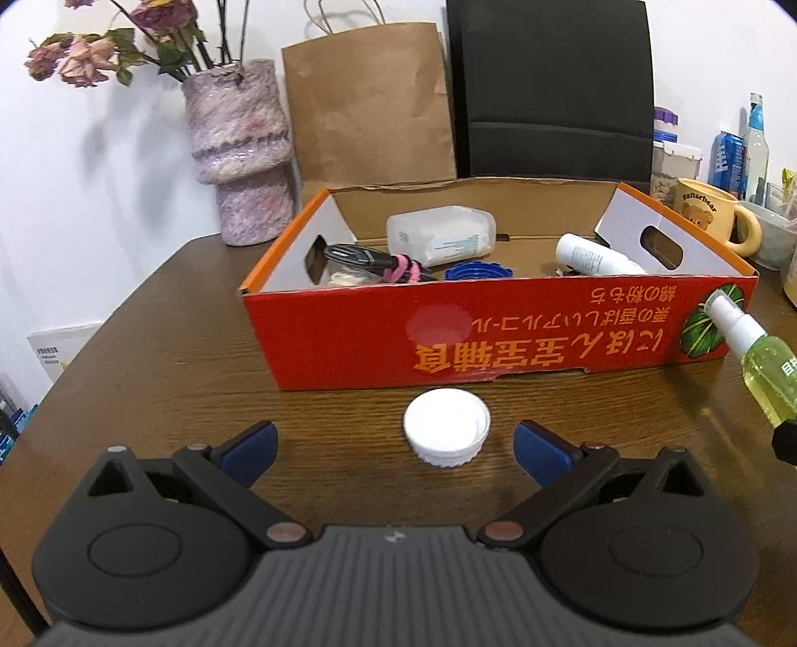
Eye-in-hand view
Query: The brown paper bag @ (366,90) is the target. Which way does the purple vase @ (242,151) have to move in the image to reach it, right or left?
Result: right
Query: The purple vase @ (242,151) stays put; if you carried the white cap @ (447,423) there, would you move it right or left across the image?
Result: left
Query: in this photo, which way does the purple vase @ (242,151) have to slide to end up at the red cardboard box @ (444,331): right or left?
Result: right
Query: If the robot picked up the brown paper bag @ (366,90), which way would it have to carry it in the image to reach the red cardboard box @ (444,331), down or up?
Result: down
Query: To put the purple vase @ (242,151) where the blue cap @ (471,268) is, should it go right or left in the photo?
Result: right
Query: Can you tell me if the white cap @ (447,423) is too wide for a gripper that opens to 30 millimeters?
Result: yes
Query: Determine whether the blue cap @ (471,268) is down or up from the brown paper bag @ (366,90) in the image.
Result: down
Query: The brown paper bag @ (366,90) stays put; to reach it, must the red cardboard box @ (444,331) move farther from the camera or closer to it?
Result: farther
